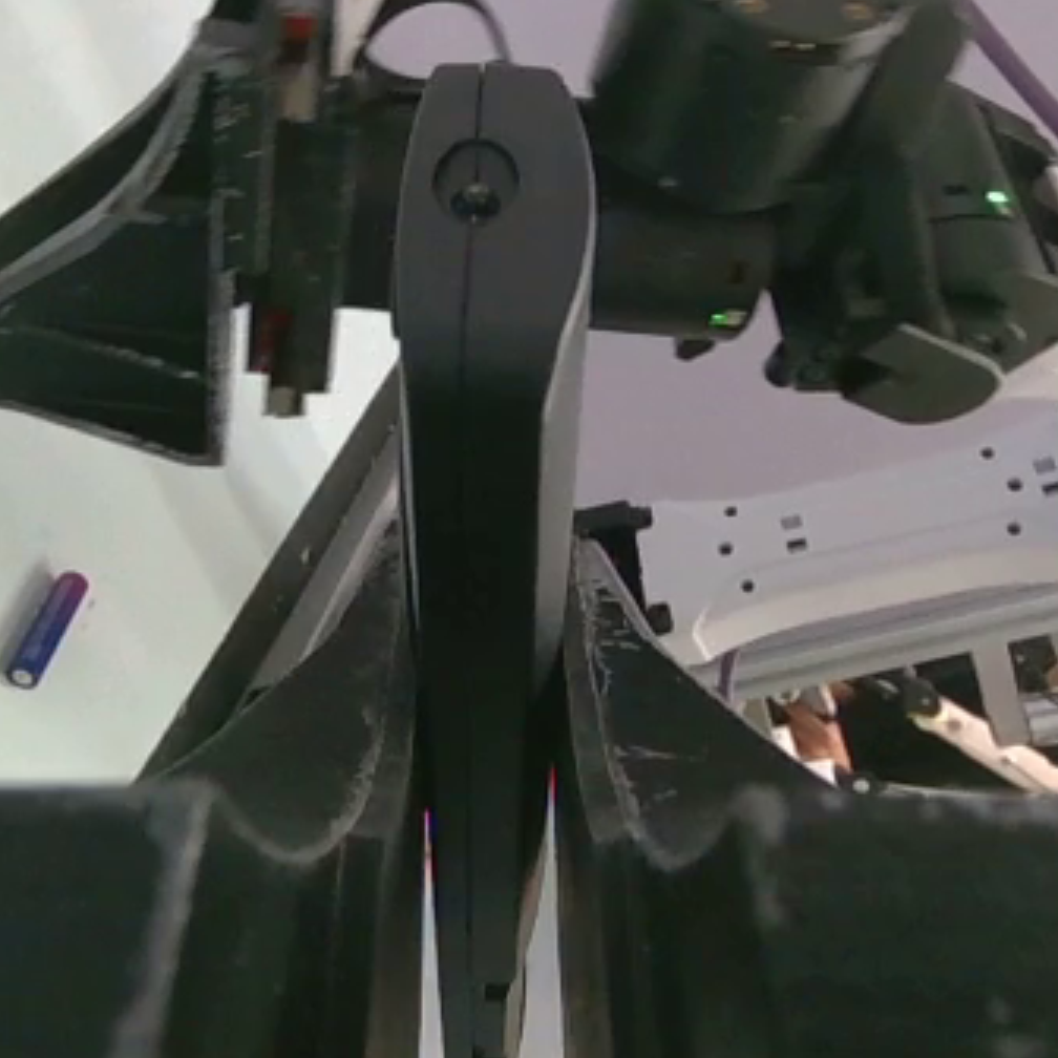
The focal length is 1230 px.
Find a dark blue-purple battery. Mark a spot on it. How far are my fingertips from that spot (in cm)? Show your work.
Where the fingertips would meet: pixel (496, 521), depth: about 14.9 cm
Dark blue-purple battery: pixel (48, 625), depth: about 38.4 cm
Ahead = object depth - fingertip depth = 38.4 - 14.9 = 23.5 cm
Right of the fingertips: about -14.3 cm
Down from the fingertips: about 6.1 cm
Straight-line distance = sqrt(ahead^2 + right^2 + down^2) = sqrt(23.5^2 + (-14.3)^2 + 6.1^2) = 28.2 cm
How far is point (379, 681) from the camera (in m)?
0.098
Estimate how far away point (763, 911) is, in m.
0.039
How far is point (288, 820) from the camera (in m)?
0.070
